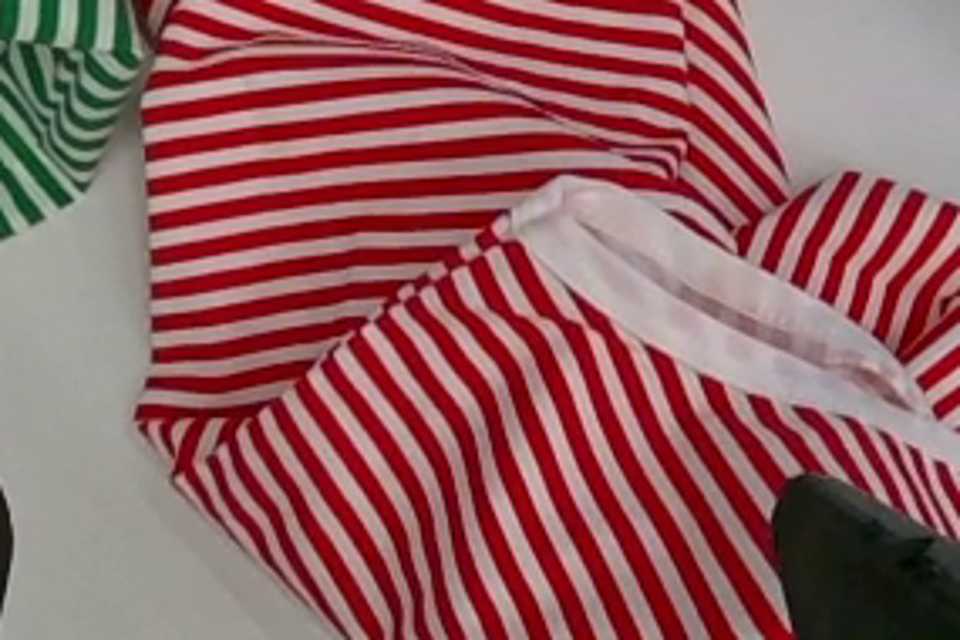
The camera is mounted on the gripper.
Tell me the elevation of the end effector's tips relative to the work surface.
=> 8.9 inches
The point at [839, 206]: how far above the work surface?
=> 0.9 inches
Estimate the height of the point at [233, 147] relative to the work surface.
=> 1.4 inches
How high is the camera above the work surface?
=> 14.8 inches
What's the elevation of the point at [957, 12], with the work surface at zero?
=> 0.0 inches
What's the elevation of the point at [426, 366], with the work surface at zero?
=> 2.4 inches
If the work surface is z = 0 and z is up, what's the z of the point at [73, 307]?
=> 0.0 inches
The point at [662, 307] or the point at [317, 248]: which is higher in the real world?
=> the point at [662, 307]
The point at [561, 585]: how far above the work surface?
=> 2.7 inches
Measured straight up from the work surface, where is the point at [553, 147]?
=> 2.0 inches
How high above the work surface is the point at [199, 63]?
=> 1.5 inches
